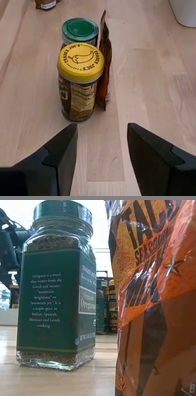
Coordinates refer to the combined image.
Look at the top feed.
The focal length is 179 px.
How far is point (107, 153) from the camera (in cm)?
23.8
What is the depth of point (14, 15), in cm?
39.1
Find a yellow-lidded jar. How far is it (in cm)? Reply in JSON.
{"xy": [80, 82], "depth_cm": 18.2}
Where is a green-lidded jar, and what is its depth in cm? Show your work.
Location: (80, 29)
Edge pixels: (61, 30), (98, 32)
Apparent span = √((98 - 61)² + (32 - 30)²) = 37 px
Physical span ≈ 4.3 cm
Depth = focal length · physical span / apparent span = 179 · 4.3 / 37 = 20.8 cm
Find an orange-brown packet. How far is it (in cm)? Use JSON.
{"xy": [105, 76], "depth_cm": 20.5}
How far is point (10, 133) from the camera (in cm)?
24.5
